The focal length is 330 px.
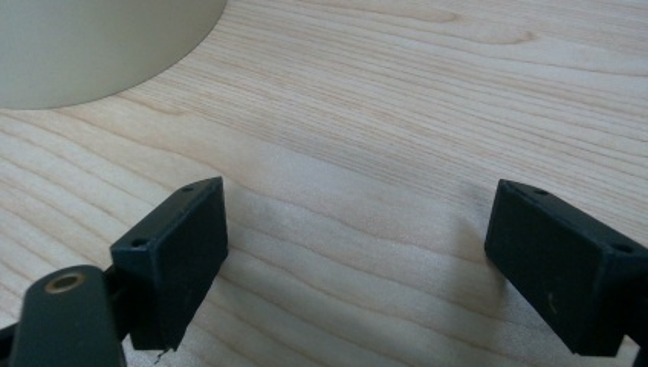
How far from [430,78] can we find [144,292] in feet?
0.402

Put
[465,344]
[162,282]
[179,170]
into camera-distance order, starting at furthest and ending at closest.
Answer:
[179,170] > [465,344] > [162,282]

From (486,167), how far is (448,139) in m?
0.016

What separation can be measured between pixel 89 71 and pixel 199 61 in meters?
0.039

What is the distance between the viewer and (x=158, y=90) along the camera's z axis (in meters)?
0.132

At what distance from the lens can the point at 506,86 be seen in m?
0.131

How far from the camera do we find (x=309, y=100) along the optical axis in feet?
0.423

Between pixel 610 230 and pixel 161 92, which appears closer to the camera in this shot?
pixel 610 230

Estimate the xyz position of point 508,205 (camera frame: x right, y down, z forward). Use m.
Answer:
(0.045, 0.006, 0.081)

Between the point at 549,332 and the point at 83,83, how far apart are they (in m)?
0.173

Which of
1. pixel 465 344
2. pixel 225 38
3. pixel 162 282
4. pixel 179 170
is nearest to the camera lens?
pixel 162 282

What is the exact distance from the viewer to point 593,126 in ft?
0.401

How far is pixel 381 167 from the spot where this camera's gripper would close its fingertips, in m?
0.017

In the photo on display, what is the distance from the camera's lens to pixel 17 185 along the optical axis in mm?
112

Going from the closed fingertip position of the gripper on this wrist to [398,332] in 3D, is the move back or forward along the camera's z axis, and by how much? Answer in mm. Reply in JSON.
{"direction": "back", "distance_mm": 22}

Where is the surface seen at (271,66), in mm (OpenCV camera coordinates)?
(-22, -48, 137)

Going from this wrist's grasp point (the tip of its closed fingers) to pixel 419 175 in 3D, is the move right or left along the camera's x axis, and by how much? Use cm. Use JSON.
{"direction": "right", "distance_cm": 2.4}

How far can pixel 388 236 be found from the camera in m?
0.103

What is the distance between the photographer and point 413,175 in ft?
0.371

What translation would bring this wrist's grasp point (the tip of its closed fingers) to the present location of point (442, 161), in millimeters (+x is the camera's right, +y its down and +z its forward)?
(33, -14, 3)

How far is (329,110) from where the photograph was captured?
0.126 meters

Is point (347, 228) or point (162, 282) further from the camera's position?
point (347, 228)

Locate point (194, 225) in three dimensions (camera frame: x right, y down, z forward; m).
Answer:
(-0.028, 0.009, 0.073)

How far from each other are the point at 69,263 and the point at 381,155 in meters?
0.104

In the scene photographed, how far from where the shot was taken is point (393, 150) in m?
0.118

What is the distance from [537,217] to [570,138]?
0.225ft

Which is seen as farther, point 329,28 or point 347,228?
point 329,28
